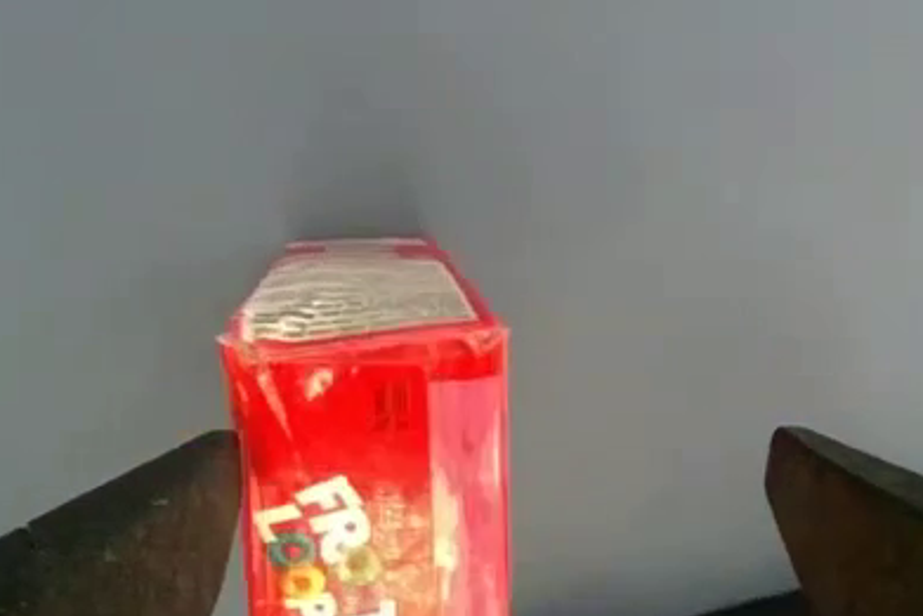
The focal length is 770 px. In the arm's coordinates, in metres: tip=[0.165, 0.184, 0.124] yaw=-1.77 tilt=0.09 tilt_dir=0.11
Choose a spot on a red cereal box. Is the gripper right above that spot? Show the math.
Red cereal box: at (364, 343)
Where the gripper would land: (516, 436)
Gap right in the image ≈ -0.023 m
Gap up in the image ≈ 0.016 m
Image right, in the arm's axes = (cos(yaw), sin(yaw)) = (cos(-1.77), sin(-1.77)) = (-0.198, -0.980)
Image up, in the arm's axes = (-sin(yaw), cos(yaw)) = (0.980, -0.198)
Move = gap right × image right + gap up × image up = -0.023 × (-0.198, -0.980) + 0.016 × (0.980, -0.198) = (0.020, 0.019) m
New position = tip + move = (0.165, 0.184) + (0.020, 0.019) = (0.185, 0.203) m
Length of the move = √(0.020² + 0.019²) = 0.028 m
Lined up (within 0.02 m)? 0.028 ≥ 0.02, so no
